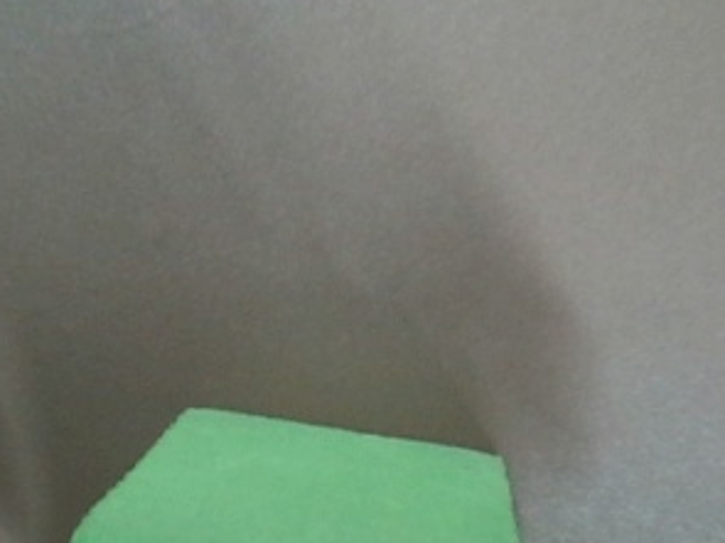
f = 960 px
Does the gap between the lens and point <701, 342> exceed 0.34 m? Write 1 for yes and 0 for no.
0

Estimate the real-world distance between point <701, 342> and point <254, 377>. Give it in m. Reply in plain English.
A straight line from point <701, 342> to point <254, 377> would be 0.083 m long.

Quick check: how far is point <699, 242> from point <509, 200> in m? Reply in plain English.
From point <699, 242> to point <509, 200> it is 0.035 m.

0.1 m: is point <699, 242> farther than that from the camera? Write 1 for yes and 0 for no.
1

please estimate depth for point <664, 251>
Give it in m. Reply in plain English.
From the lens, point <664, 251> is about 0.172 m away.

